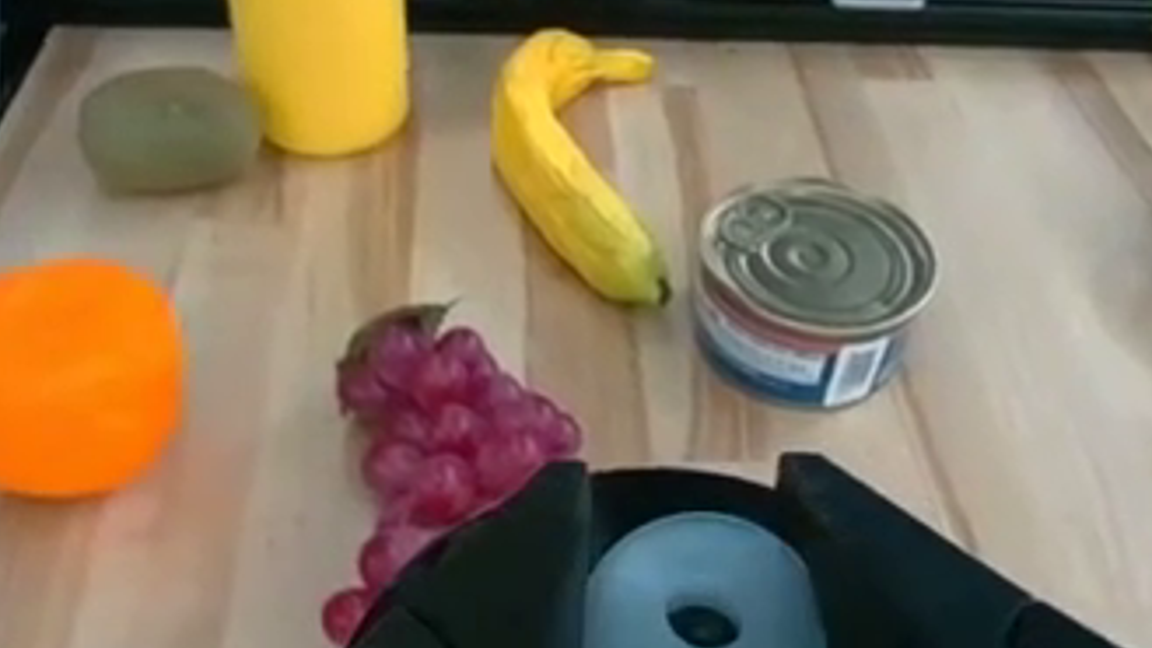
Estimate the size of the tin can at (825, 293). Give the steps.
Physical size ≈ 7.7 cm
Endpoints: (703, 283), (926, 303)
Apparent size = √((926 − 703)² + (303 − 283)²) = 224 px
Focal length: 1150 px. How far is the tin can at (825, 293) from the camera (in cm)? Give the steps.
Depth = focal length × physical size ÷ apparent size = 1150 × 7.7 ÷ 224 = 39.5 cm
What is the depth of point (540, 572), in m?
0.080
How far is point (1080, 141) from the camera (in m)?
0.552
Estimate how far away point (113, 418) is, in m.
0.339
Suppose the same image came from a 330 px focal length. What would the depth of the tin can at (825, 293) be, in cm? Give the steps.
Depth = focal length × physical size ÷ apparent size = 330 × 7.7 ÷ 224 = 11.3 cm
